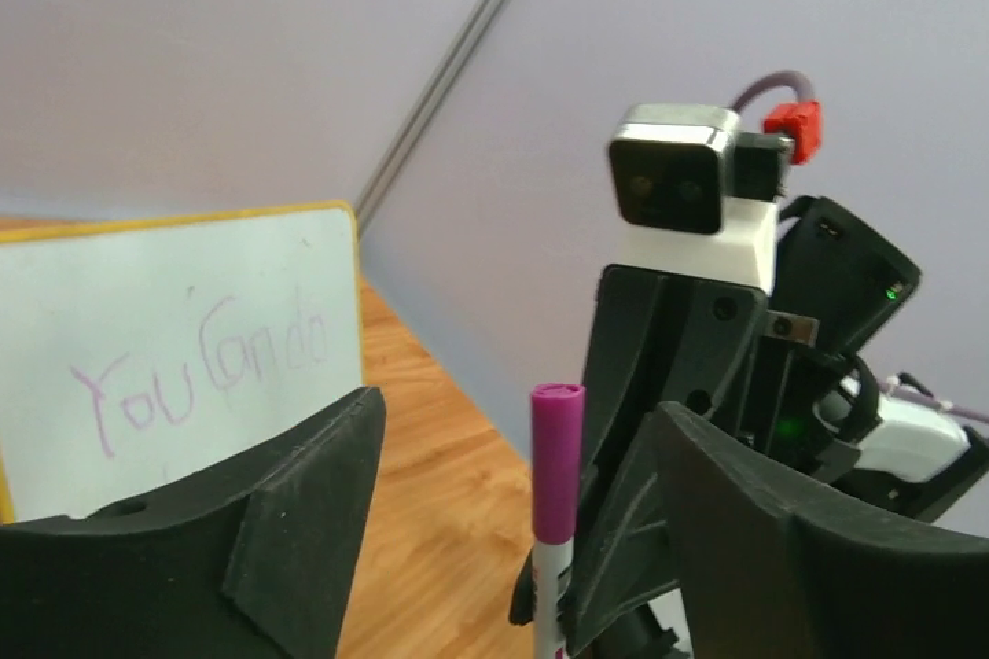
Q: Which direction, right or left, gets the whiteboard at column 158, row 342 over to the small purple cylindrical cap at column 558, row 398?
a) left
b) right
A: b)
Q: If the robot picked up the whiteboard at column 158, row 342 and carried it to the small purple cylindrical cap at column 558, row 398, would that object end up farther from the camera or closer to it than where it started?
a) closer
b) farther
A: a)
